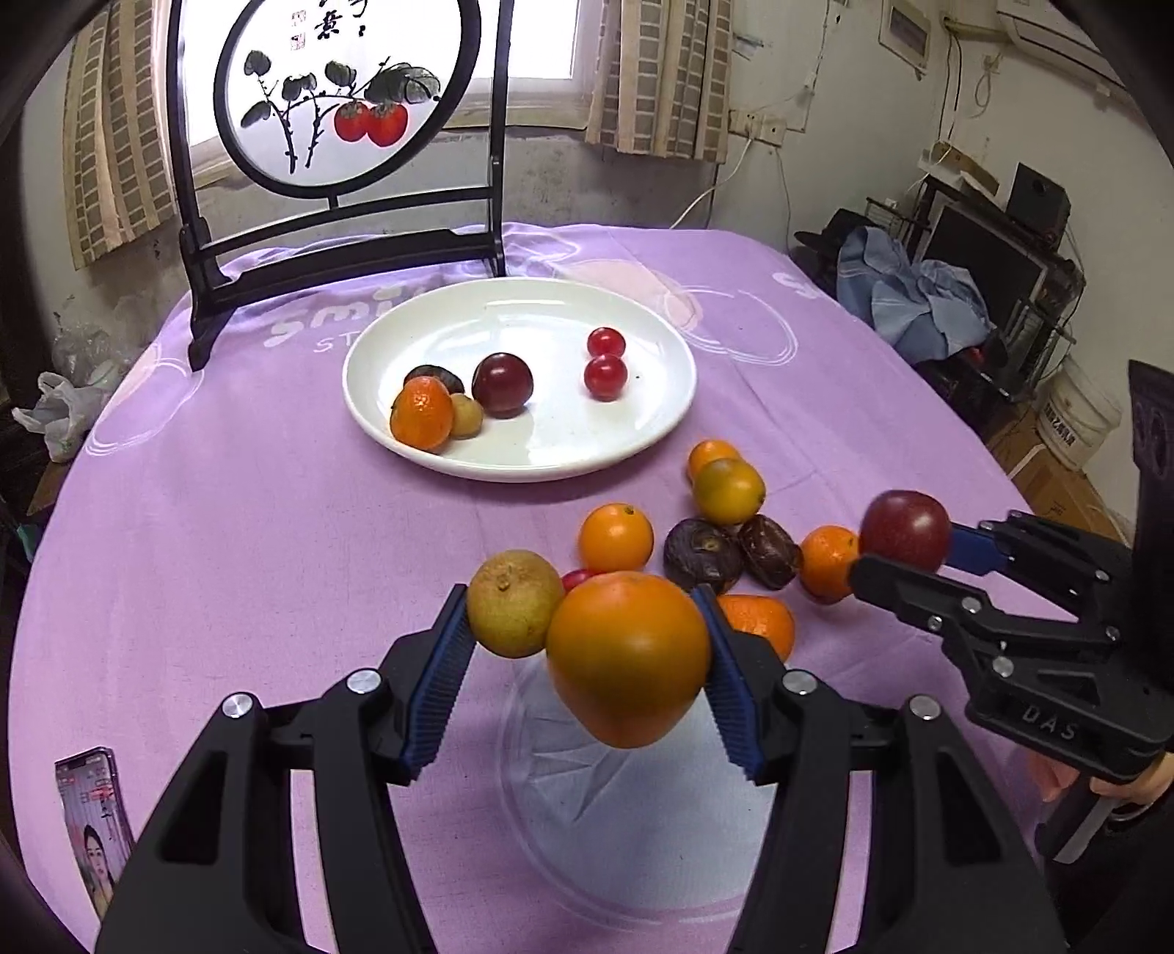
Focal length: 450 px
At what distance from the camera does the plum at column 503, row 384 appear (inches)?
11.0in

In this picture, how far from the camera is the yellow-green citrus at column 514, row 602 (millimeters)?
101mm

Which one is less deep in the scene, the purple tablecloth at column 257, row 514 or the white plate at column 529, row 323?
the purple tablecloth

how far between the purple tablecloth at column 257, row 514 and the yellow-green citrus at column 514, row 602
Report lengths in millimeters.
226mm

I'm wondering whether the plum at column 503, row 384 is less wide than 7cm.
yes

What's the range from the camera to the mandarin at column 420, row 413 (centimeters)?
24.2cm

